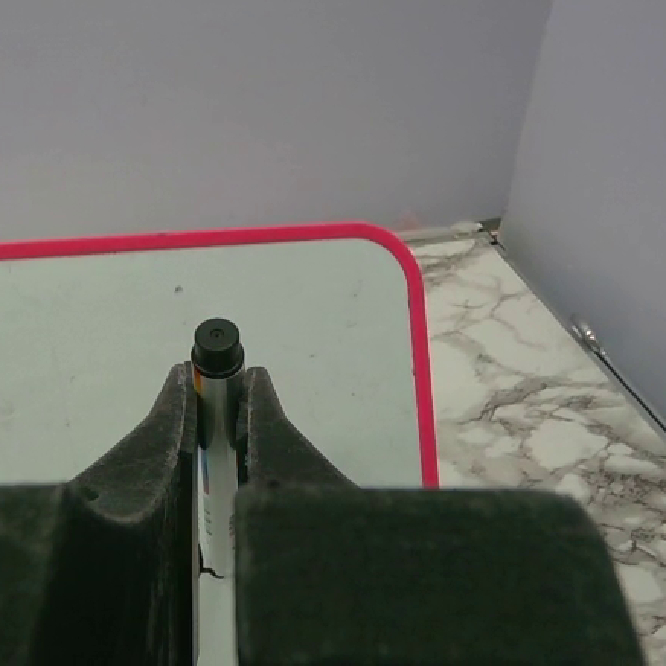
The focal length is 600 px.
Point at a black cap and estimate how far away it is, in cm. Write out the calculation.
Location: (215, 354)
Edges: (217, 319), (217, 377)
Span in the image = 377 - 319 = 58 px
Actual span ≈ 1.1 cm
Depth = focal length · actual span / span in the image = 600 · 1.1 / 58 = 11.4 cm
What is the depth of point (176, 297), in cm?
21.0
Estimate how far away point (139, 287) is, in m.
0.210
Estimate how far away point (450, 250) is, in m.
0.631
